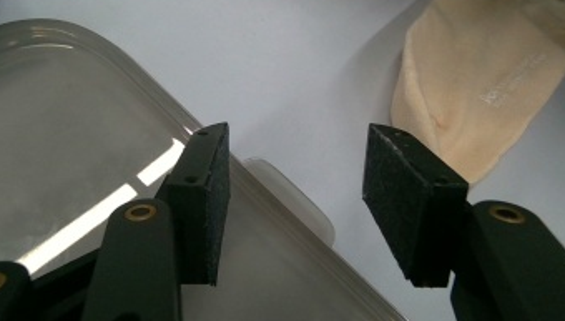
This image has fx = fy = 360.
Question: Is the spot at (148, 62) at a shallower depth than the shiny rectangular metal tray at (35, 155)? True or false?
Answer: false

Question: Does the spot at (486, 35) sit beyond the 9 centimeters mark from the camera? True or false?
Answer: true

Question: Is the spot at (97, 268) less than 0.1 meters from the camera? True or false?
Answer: true

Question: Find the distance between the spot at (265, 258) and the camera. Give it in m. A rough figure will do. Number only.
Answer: 0.12

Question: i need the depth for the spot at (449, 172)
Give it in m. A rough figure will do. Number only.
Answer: 0.08

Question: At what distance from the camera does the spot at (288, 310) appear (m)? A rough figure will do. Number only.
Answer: 0.12

